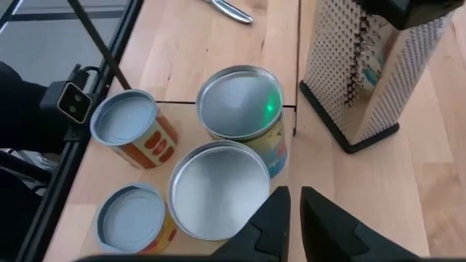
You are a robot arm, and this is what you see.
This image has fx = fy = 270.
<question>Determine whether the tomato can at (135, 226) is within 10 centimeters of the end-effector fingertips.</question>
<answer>nope</answer>
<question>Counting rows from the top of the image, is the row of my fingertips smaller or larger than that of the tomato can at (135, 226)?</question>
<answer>smaller</answer>
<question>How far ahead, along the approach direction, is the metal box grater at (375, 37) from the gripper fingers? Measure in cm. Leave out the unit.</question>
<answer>13.7</answer>
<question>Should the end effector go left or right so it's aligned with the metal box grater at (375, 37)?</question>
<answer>right</answer>
